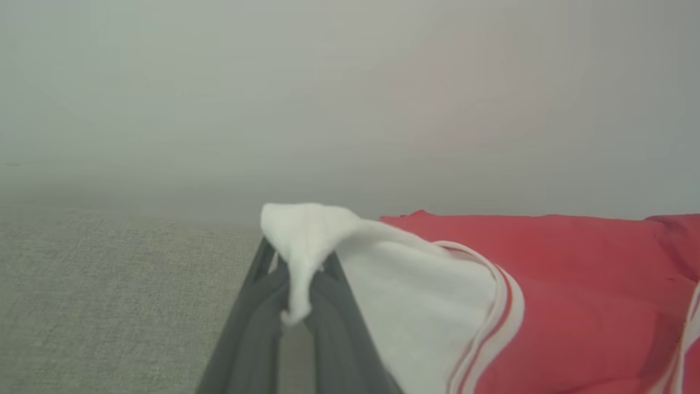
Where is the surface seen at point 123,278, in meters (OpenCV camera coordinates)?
(-0.131, 0.047, 0.189)

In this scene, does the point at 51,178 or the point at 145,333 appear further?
the point at 51,178

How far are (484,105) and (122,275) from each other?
0.359 meters

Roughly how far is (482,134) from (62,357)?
0.401 metres

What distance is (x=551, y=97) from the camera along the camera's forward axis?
15.08 inches

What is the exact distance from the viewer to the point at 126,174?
0.390 metres

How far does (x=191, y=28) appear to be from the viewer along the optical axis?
0.306 meters

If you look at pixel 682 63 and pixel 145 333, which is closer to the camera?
pixel 145 333

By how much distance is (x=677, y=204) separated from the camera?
0.495m

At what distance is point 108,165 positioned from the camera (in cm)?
38.2

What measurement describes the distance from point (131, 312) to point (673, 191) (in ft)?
2.009

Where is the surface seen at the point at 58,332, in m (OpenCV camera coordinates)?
(-0.141, 0.066, 0.154)

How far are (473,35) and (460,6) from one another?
1.20 inches

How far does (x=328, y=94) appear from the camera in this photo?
1.173 ft

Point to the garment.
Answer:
[575,328]

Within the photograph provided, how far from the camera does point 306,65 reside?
337 millimetres

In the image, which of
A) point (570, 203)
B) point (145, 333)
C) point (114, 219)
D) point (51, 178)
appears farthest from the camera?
point (570, 203)

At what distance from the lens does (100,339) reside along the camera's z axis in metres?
0.157
